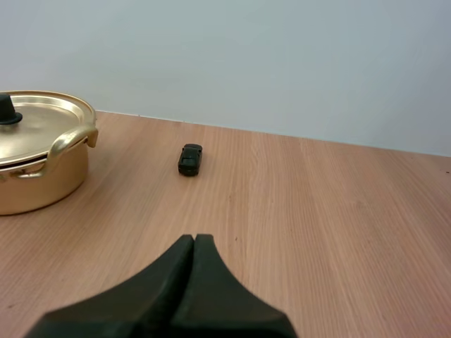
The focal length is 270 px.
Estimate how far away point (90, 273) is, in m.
0.23
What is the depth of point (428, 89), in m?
0.42
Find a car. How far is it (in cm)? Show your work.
Position in the image: (189, 158)
Edges: (179, 157), (200, 162)
Size in pixels = √((200 - 179)² + (162 - 157)²) = 22 px
Real size ≈ 2.7 cm
Distance from the camera = focal length × real size / size in pixels = 270 × 2.7 / 22 = 33.1 cm
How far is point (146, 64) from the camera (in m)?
0.43
